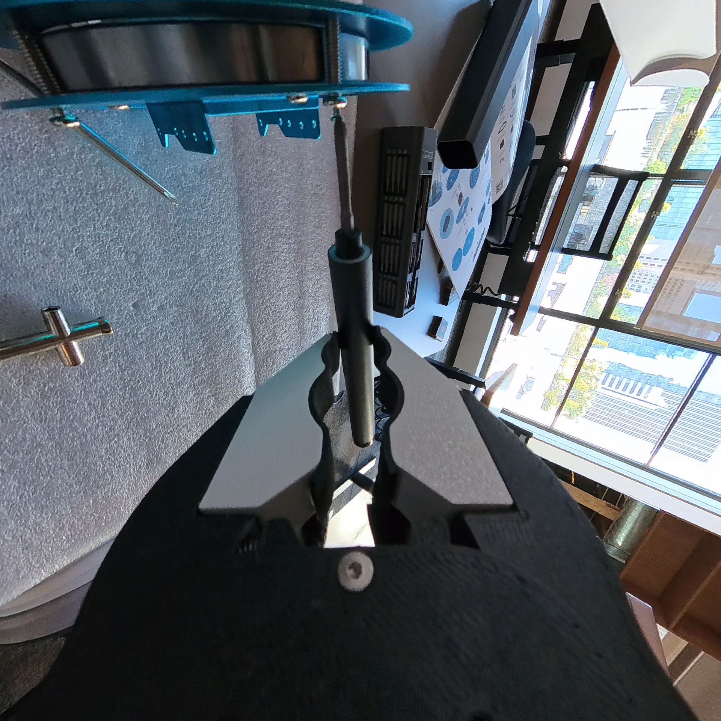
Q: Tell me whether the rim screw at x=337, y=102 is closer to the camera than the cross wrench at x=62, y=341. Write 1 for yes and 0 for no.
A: 1
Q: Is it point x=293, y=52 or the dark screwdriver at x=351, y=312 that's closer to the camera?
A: Point x=293, y=52
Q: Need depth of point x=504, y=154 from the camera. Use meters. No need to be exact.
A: Approximately 0.53m
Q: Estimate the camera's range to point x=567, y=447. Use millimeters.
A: Approximately 2939mm
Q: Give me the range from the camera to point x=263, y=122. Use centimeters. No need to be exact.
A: Approximately 12cm
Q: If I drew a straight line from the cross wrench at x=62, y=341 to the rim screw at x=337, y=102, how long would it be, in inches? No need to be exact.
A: Approximately 6in
